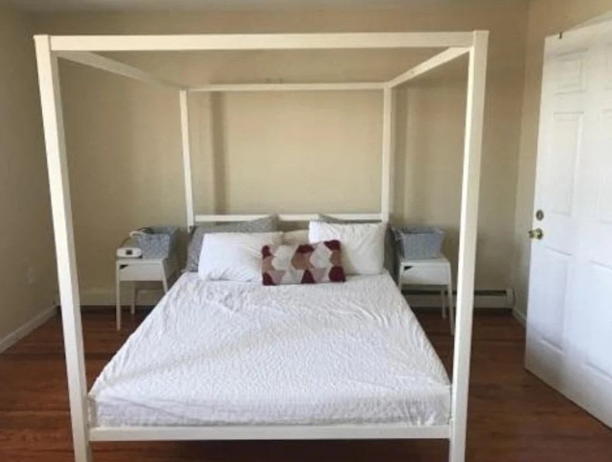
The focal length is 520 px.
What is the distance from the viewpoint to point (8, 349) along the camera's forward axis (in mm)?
3432

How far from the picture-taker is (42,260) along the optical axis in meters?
3.95

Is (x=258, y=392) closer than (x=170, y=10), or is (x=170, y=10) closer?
(x=258, y=392)

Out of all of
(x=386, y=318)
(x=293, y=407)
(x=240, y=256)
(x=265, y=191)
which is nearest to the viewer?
(x=293, y=407)

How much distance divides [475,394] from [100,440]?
1900 mm

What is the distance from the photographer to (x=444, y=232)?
13.0ft

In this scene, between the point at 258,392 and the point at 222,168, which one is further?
the point at 222,168

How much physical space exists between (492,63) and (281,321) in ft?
8.18

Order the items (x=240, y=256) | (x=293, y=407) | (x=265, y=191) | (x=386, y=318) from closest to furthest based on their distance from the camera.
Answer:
(x=293, y=407) < (x=386, y=318) < (x=240, y=256) < (x=265, y=191)

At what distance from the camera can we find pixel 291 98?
387 cm

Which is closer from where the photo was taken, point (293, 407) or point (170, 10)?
point (293, 407)

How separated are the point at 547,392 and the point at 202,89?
288 centimetres

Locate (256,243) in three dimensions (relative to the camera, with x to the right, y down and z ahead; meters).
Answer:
(-0.33, 0.09, 3.47)

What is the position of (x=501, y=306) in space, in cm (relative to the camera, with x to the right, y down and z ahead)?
(151, 58, 404)

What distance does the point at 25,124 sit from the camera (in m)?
3.71

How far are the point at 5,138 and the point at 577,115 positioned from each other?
3446 mm

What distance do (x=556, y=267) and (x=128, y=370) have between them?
220cm

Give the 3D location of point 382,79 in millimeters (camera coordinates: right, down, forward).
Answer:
(559, -1110, 3812)

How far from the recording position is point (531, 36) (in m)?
3.66

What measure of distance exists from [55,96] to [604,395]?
2.69m

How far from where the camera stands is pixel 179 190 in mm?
4016

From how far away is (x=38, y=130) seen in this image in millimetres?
3881

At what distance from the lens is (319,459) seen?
2.29 m
